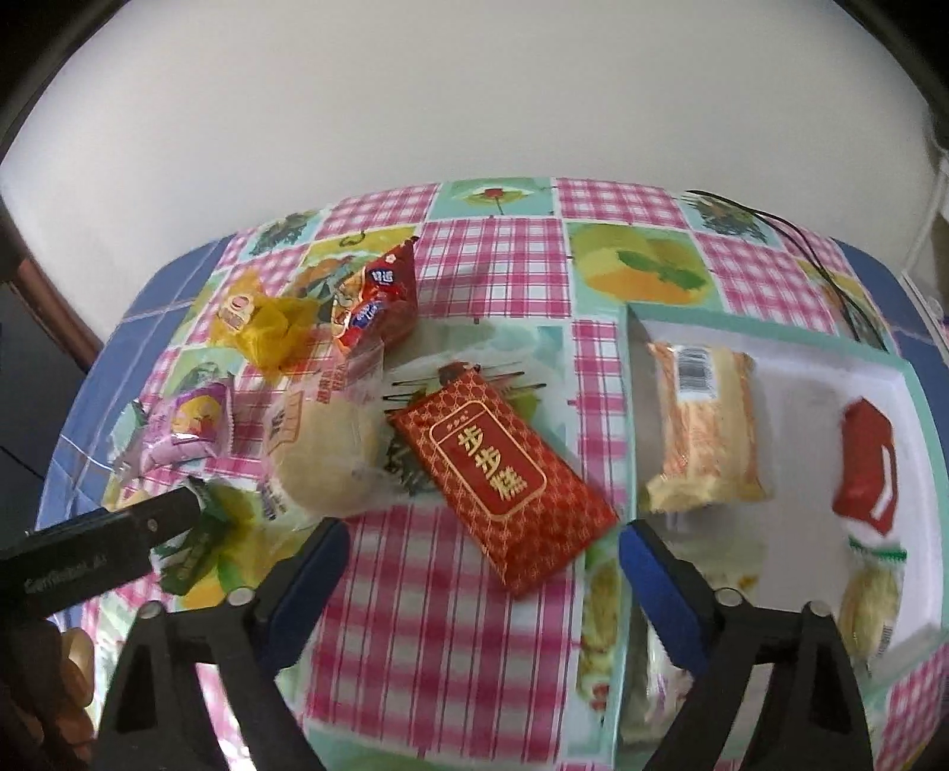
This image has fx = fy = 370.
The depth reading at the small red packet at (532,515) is 15.9 cm.
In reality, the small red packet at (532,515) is 5.4 cm wide.
